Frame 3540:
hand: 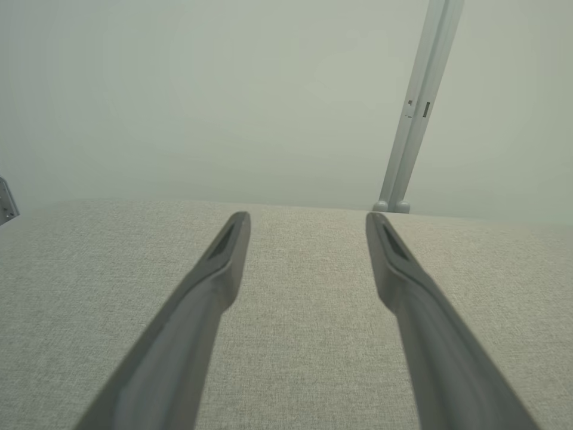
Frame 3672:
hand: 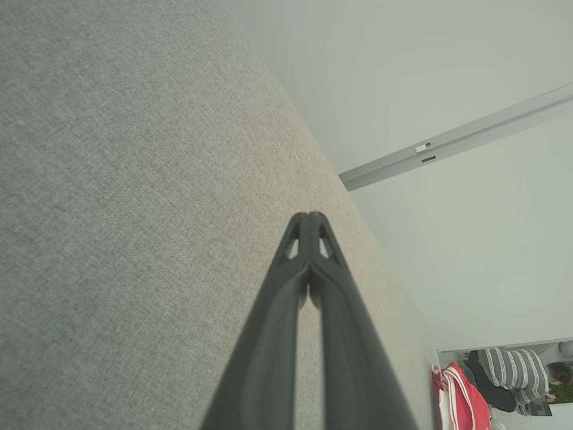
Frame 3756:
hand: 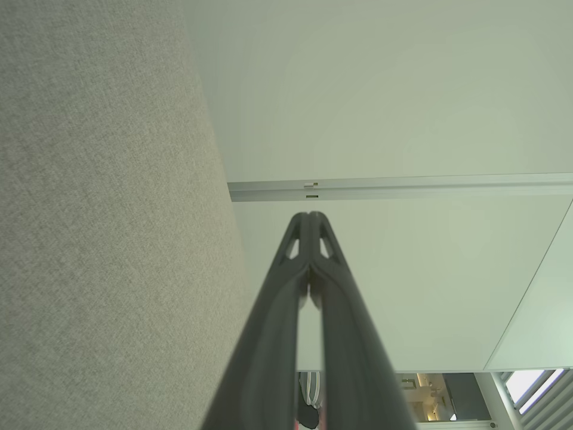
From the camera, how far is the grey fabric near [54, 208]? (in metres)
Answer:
About 0.161 m
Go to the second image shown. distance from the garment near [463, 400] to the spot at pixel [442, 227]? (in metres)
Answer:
About 0.489 m
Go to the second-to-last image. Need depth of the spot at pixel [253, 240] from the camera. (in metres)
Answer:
About 0.236 m
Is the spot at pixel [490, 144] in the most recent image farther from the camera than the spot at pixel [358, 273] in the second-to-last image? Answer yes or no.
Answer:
Yes
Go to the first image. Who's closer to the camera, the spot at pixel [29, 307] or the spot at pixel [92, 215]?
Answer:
The spot at pixel [29, 307]
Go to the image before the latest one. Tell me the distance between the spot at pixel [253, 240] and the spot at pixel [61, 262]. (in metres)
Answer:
About 0.127 m
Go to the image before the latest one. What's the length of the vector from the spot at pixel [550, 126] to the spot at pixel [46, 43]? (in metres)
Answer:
About 0.869 m
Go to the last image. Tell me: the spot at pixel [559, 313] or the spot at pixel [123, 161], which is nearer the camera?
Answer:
The spot at pixel [123, 161]
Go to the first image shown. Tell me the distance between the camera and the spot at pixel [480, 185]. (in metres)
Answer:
About 0.752 m
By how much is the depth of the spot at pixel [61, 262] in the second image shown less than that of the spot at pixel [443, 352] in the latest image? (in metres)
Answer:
1.108 m
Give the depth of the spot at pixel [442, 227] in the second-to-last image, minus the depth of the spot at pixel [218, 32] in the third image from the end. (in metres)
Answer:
0.294 m
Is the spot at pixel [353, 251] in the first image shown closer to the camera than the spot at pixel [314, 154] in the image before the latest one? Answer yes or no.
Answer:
Yes
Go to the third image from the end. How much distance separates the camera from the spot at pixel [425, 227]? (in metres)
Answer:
About 0.425 m
